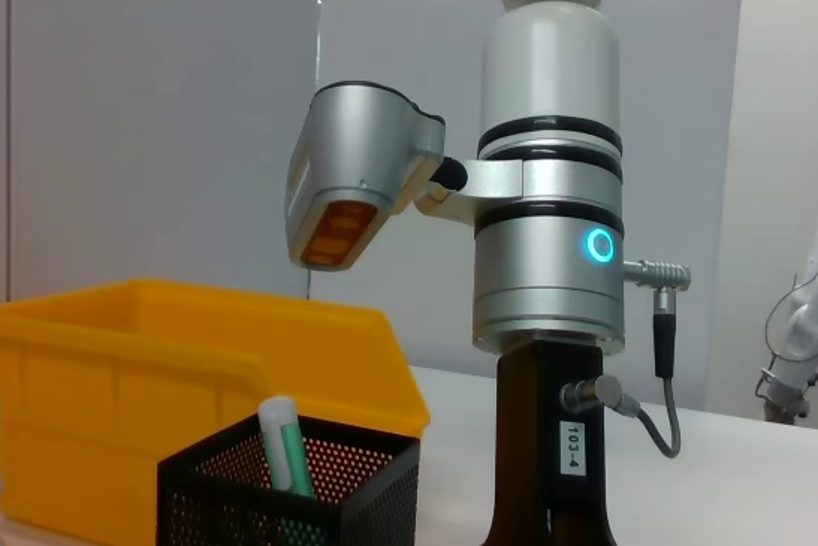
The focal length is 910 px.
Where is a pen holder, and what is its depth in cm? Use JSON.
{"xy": [234, 533], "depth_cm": 30.8}
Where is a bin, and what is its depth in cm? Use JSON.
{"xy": [111, 376], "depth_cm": 46.3}
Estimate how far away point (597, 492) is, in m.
0.35
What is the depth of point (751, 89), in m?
2.49
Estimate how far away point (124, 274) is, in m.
0.67
